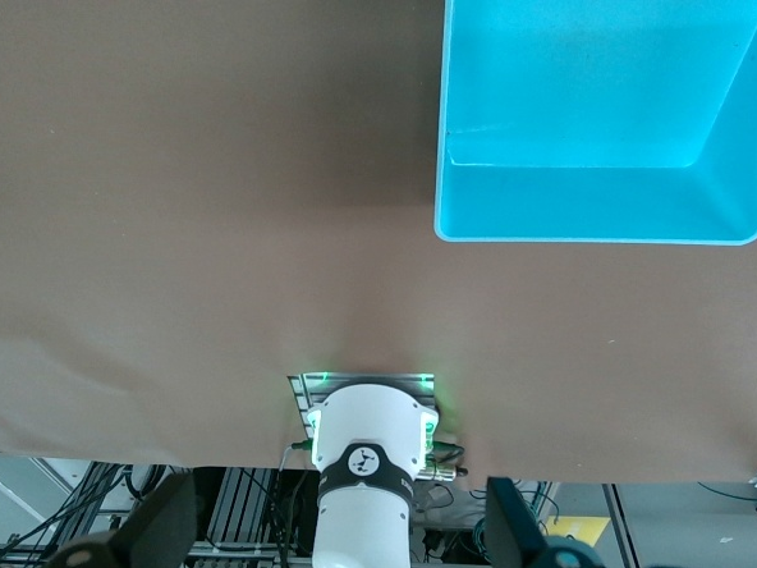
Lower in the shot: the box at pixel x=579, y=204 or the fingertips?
the fingertips
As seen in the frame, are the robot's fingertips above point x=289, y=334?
no
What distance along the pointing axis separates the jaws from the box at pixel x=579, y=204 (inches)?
approximately 9.9 in
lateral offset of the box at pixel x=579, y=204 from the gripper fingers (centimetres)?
right: 17.8 cm
